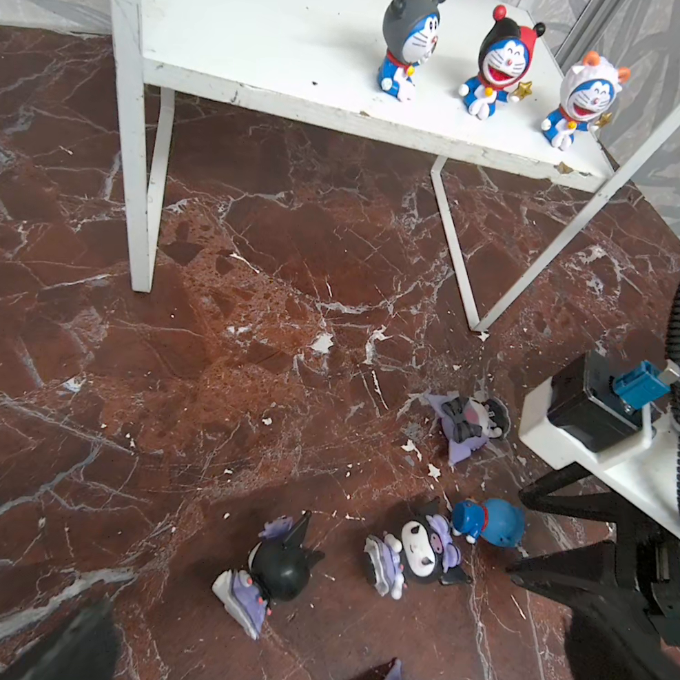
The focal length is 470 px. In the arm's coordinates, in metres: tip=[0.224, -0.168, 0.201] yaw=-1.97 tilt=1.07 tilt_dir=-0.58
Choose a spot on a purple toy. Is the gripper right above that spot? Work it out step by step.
Purple toy: pixel (277, 572)
Where the gripper would land: (225, 664)
Offset right in the picture ≈ 0.019 m
Offset up in the picture ≈ 0.038 m
Picture right, in the arm's axes = (cos(yaw), sin(yaw)) = (cos(-1.97), sin(-1.97)) = (-0.389, -0.921)
Picture up, in the arm's axes = (-sin(yaw), cos(yaw)) = (0.921, -0.389)
Move = offset right × picture right + offset up × picture up = 0.019 × (-0.389, -0.921) + 0.038 × (0.921, -0.389) = (0.028, -0.032) m
New position = tip + move = (0.224, -0.168) + (0.028, -0.032) = (0.252, -0.200) m
Length of the move = √(0.028² + (-0.032)²) = 0.043 m
Lined up (within 0.02 m)? 0.043 ≥ 0.02, so no
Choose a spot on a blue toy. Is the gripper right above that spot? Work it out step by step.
Blue toy: pixel (493, 520)
Where the gripper would land: (225, 664)
Offset right in the picture ≈ 0.165 m
Offset up in the picture ≈ 0.077 m
Picture right, in the arm's axes = (cos(yaw), sin(yaw)) = (cos(-1.97), sin(-1.97)) = (-0.389, -0.921)
Picture up, in the arm's axes = (-sin(yaw), cos(yaw)) = (0.921, -0.389)
Move = offset right × picture right + offset up × picture up = 0.165 × (-0.389, -0.921) + 0.077 × (0.921, -0.389) = (0.007, -0.182) m
New position = tip + move = (0.224, -0.168) + (0.007, -0.182) = (0.231, -0.350) m
Length of the move = √(0.007² + (-0.182)²) = 0.182 m
Lined up (within 0.02 m)? 0.182 ≥ 0.02, so no
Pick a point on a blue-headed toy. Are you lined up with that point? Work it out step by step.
Blue-headed toy: pixel (410, 21)
Where the gripper would land: (225, 664)
Offset right in the picture ≈ 0.035 m
Offset up in the picture ≈ 0.246 m
Picture right, in the arm's axes = (cos(yaw), sin(yaw)) = (cos(-1.97), sin(-1.97)) = (-0.389, -0.921)
Picture up, in the arm's axes = (-sin(yaw), cos(yaw)) = (0.921, -0.389)
Move = offset right × picture right + offset up × picture up = 0.035 × (-0.389, -0.921) + 0.246 × (0.921, -0.389) = (0.213, -0.128) m
New position = tip + move = (0.224, -0.168) + (0.213, -0.128) = (0.437, -0.296) m
Length of the move = √(0.213² + (-0.128)²) = 0.249 m
Lined up (within 0.02 m)? 0.249 ≥ 0.02, so no
